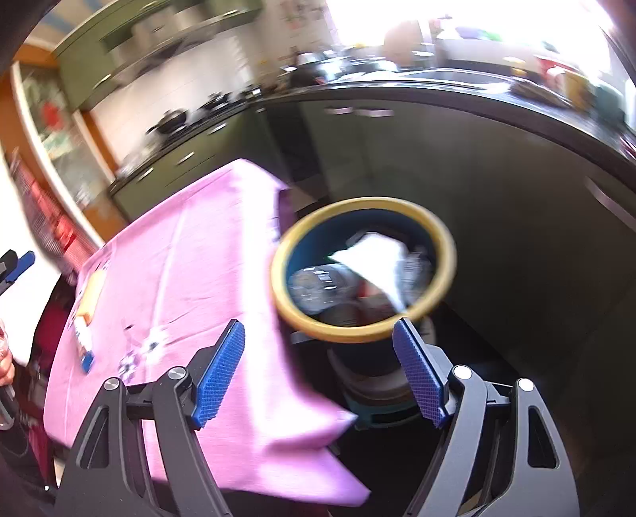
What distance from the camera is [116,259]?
17.75 inches

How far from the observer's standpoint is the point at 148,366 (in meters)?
0.206

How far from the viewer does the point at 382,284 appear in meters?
0.279

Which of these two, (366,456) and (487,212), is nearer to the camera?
(487,212)

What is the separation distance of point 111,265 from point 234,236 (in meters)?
0.406

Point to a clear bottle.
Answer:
[314, 282]

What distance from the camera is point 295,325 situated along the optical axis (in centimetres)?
23.7

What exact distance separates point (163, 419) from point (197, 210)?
451mm

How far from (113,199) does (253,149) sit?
3.902 ft

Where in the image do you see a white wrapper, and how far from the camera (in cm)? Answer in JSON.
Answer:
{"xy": [369, 258], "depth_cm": 31.0}

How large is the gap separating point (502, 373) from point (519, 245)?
49.2 centimetres

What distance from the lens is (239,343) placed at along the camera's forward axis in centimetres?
10.7

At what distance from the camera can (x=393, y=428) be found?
2.039 ft

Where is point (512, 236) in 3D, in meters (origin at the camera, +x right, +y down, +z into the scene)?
(0.397, -0.053, 0.378)

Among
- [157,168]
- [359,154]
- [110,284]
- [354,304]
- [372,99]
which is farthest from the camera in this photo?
[157,168]

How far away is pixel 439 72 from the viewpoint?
0.597 metres

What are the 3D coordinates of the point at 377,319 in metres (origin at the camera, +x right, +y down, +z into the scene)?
(0.074, 0.069, 0.284)

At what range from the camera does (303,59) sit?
3.943 feet

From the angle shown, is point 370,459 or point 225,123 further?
point 225,123
